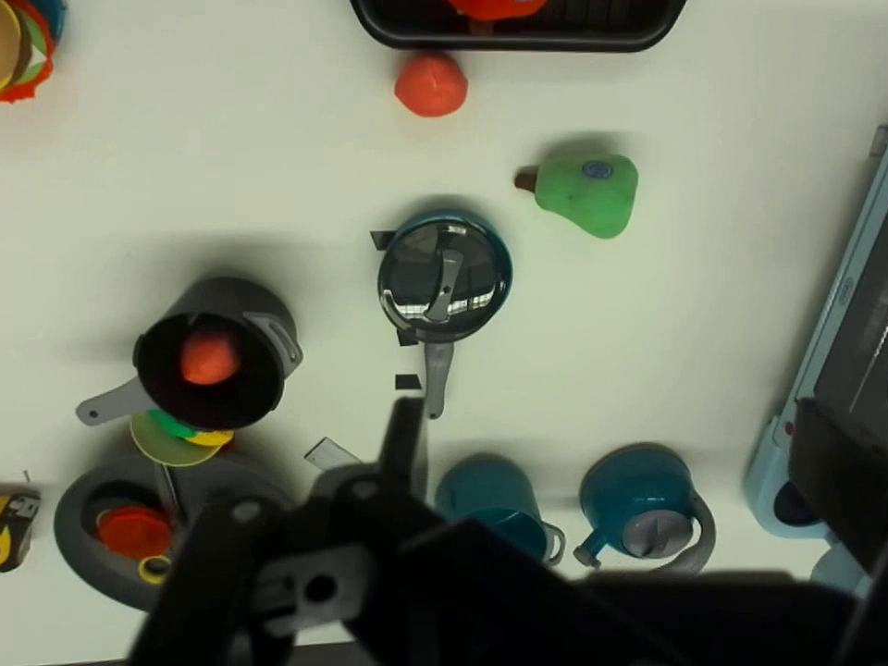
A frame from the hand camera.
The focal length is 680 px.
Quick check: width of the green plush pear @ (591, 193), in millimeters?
~54 millimeters
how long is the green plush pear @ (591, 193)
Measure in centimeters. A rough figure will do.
~8 centimeters
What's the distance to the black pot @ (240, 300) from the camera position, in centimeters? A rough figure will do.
~55 centimeters
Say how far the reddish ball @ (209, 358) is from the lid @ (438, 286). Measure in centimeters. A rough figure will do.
~21 centimeters
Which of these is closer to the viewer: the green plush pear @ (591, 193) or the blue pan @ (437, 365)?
the green plush pear
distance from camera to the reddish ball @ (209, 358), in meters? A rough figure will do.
~0.58 meters
